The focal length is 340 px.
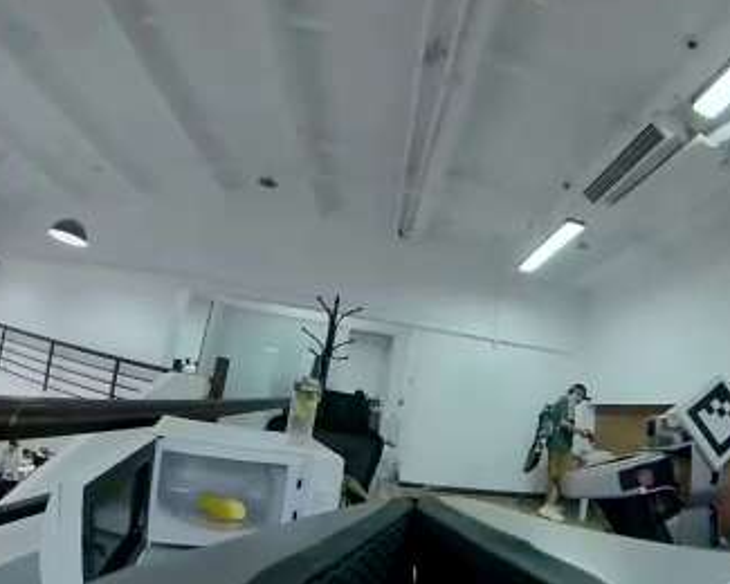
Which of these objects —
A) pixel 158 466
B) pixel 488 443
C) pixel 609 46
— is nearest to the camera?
pixel 158 466

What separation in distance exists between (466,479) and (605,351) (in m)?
2.530

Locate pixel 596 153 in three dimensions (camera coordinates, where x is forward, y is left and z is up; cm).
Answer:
(244.8, -192.7, 124.5)

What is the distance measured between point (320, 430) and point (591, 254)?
3.854 m

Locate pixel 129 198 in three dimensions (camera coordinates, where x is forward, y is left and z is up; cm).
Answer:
(485.9, 369.4, 152.0)

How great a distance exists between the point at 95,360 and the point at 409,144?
5078mm

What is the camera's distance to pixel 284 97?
274.8cm

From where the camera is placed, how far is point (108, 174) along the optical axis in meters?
4.143

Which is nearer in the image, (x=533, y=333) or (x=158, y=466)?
(x=158, y=466)

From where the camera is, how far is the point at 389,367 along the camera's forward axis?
185.42 inches

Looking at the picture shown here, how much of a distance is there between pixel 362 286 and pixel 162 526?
408.5 centimetres

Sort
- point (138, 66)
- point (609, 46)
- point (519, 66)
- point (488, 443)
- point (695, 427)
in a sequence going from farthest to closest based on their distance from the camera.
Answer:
point (488, 443) > point (138, 66) > point (519, 66) > point (609, 46) > point (695, 427)

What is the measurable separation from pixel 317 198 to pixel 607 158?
3275 mm

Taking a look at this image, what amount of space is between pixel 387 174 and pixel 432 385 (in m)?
2.685

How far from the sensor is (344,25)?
216.2 centimetres

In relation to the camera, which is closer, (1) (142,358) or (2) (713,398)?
(2) (713,398)

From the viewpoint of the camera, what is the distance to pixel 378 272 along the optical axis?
4.636m

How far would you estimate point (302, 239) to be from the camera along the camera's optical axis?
15.688 feet

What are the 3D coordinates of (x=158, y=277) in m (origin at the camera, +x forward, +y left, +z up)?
(4.689, 3.020, 0.266)

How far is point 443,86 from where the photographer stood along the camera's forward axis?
2215mm

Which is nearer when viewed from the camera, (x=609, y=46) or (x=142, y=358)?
(x=609, y=46)

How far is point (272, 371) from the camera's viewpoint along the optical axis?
524.4 cm

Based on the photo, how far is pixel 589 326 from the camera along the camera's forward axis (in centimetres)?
415.5
